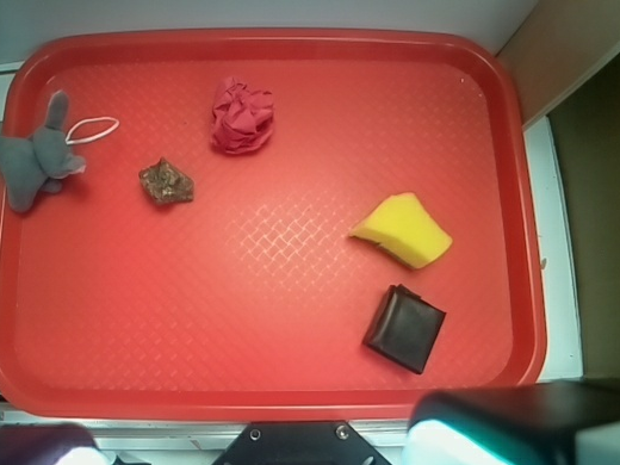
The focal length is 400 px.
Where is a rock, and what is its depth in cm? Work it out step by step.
Location: (165, 181)
Endpoints: (156, 164), (178, 203)
Size in the image = √((178 - 156)² + (203 - 164)²) = 45 px
Real size ≈ 3.1 cm
Distance = focal length · real size / size in the image = 400 · 3.1 / 45 = 27.6 cm
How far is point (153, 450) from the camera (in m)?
0.281
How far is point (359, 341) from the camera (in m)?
0.290
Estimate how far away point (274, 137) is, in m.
0.304
